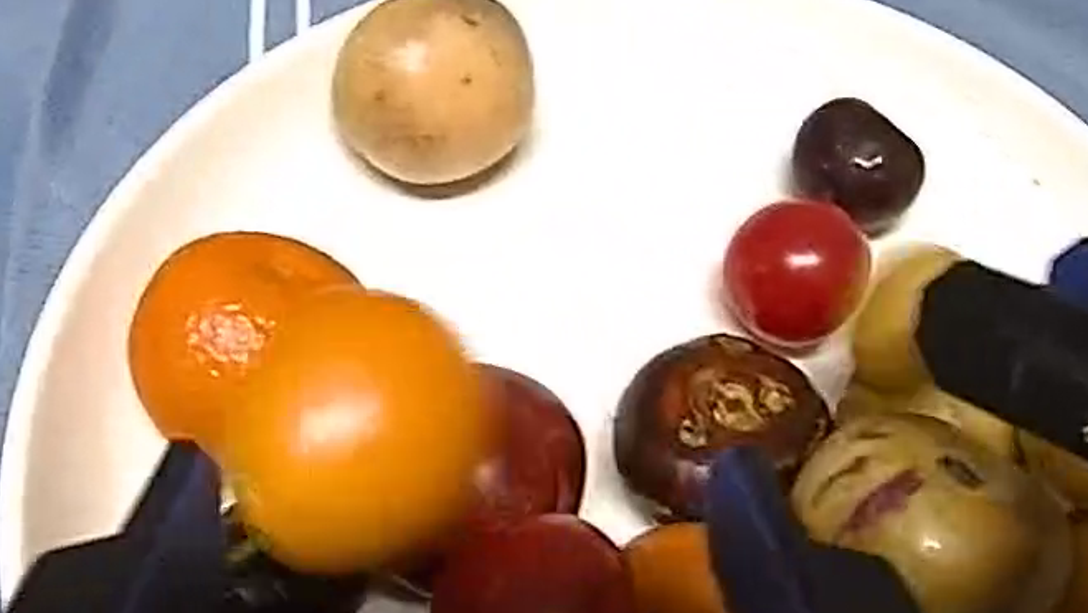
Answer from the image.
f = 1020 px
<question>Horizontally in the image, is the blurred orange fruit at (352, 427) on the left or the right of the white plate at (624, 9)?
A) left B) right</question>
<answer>A) left</answer>
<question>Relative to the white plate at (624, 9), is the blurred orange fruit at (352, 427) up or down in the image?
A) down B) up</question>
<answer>A) down</answer>
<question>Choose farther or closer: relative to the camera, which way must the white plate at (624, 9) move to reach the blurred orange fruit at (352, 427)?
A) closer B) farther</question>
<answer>A) closer</answer>
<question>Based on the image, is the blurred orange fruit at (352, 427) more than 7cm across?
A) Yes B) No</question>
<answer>B) No</answer>
